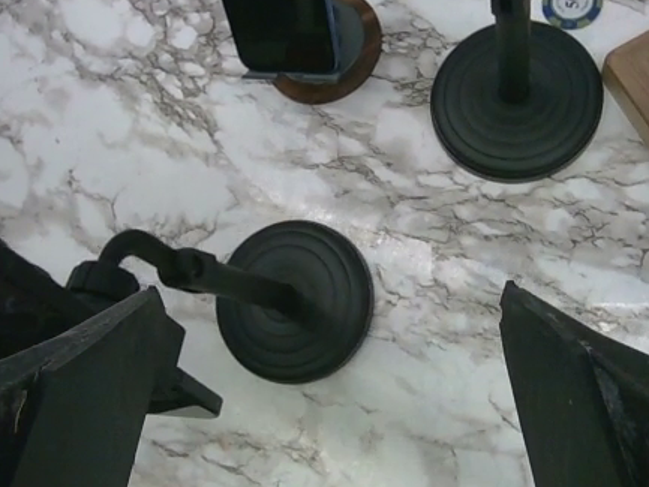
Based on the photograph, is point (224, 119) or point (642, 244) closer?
point (642, 244)

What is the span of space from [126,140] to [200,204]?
9.1 cm

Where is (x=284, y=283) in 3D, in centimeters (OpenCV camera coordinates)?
(-2.6, 2.6, 39.2)

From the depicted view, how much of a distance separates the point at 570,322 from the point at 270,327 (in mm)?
306

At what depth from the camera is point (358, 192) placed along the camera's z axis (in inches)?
16.39

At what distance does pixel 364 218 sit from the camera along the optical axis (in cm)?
41.2

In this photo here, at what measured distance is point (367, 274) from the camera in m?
0.40

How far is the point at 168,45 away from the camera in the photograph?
1.602 feet

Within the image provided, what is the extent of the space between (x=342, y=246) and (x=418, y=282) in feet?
0.19

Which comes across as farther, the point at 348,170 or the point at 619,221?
the point at 348,170

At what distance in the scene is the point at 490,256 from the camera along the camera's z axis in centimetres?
38.1

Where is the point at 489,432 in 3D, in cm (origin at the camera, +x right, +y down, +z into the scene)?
(10.3, 11.7, 36.4)

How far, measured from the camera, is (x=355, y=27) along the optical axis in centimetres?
42.7

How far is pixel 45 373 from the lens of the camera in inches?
3.81

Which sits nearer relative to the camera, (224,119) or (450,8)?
(450,8)

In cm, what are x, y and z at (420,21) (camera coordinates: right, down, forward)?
(7.1, -16.3, 42.4)

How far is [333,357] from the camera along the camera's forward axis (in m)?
0.39

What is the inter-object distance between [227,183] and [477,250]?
7.59 inches

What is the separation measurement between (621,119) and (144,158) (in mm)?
354

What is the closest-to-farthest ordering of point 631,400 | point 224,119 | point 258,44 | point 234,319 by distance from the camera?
1. point 631,400
2. point 258,44
3. point 234,319
4. point 224,119

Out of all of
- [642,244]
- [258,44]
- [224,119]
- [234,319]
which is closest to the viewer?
[642,244]

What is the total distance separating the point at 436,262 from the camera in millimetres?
391

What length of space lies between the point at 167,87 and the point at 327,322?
239 mm
